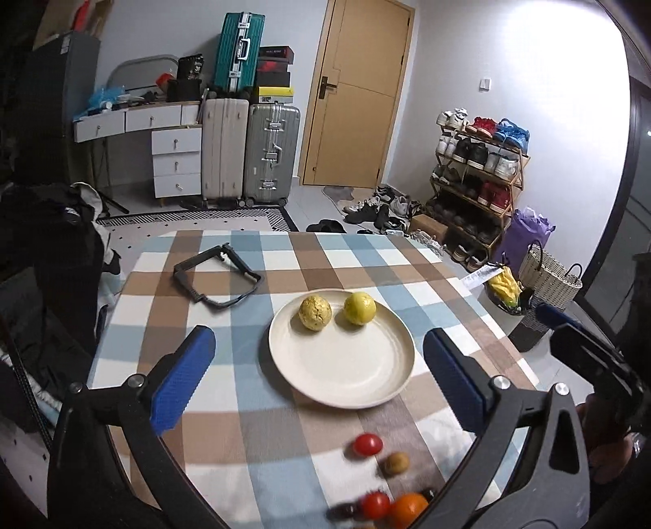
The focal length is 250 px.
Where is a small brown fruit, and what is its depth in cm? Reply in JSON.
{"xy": [397, 463], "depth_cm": 17.9}
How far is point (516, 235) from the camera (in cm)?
110.9
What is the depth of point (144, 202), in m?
1.601
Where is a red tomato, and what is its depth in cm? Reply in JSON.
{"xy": [367, 444], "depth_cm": 19.6}
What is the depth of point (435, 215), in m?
1.705
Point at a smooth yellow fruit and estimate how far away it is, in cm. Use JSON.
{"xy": [359, 308], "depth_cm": 34.8}
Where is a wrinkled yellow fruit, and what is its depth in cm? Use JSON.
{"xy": [314, 312], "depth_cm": 32.7}
